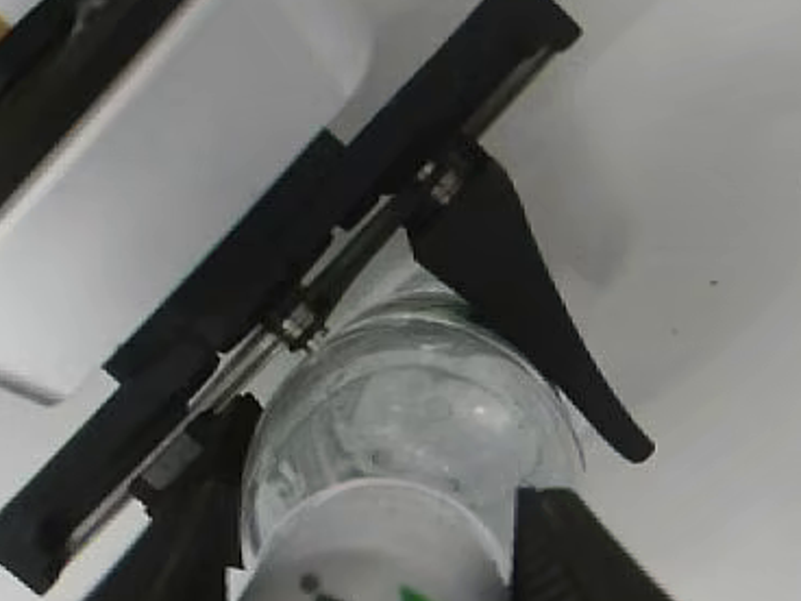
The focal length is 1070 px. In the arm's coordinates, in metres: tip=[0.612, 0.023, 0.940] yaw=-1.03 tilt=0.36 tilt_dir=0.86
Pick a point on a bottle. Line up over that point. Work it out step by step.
Bottle: at (401, 440)
Going straight down, the gripper lands at: (374, 568)
Error right in the image: about 0.001 m
Error up in the image: about 0.008 m
Image right, in the arm's axes = (cos(yaw), sin(yaw)) = (cos(-1.03), sin(-1.03)) = (0.515, -0.857)
Image up, in the arm's axes = (-sin(yaw), cos(yaw)) = (0.857, 0.515)
Move = error right * image right + error up * image up = 0.001 * (0.515, -0.857) + 0.008 * (0.857, 0.515) = (0.007, 0.003) m
New position = tip + move = (0.612, 0.023) + (0.007, 0.003) = (0.619, 0.026) m
Distance to move = sqrt(0.007^2 + 0.003^2) = 0.008 m
Already lined up (within 0.02 m)? 0.008 < 0.02, so yes
